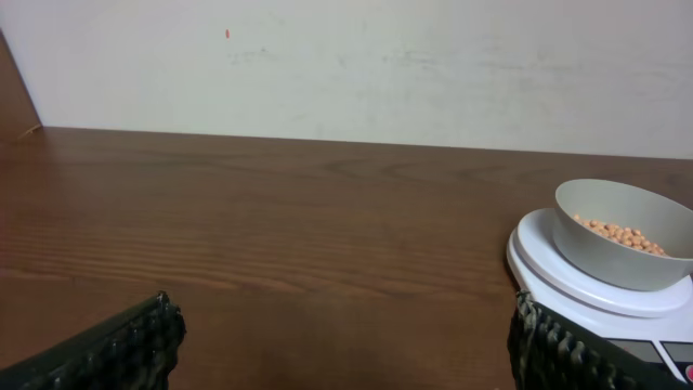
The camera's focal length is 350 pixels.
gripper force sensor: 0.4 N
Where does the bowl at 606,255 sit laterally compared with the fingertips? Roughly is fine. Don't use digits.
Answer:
right by twenty centimetres
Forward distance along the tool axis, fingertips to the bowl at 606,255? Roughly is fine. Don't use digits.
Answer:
sixteen centimetres
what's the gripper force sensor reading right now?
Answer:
the gripper force sensor reads 0.4 N.
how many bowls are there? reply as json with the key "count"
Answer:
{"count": 1}
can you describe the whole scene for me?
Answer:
it's a mostly empty dark brown wooden surface with a pale, slightly marked wall behind it. over on the right, a light grey bowl holding small round tan pieces rests on a white scale-like device. the gripper's black, ridged fingers poke in from the bottom, spread apart.
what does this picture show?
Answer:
a bowl of small tan beads or beans sits on a white scale on a brown wooden table, with two black gripper fingers at the bottom of the view.
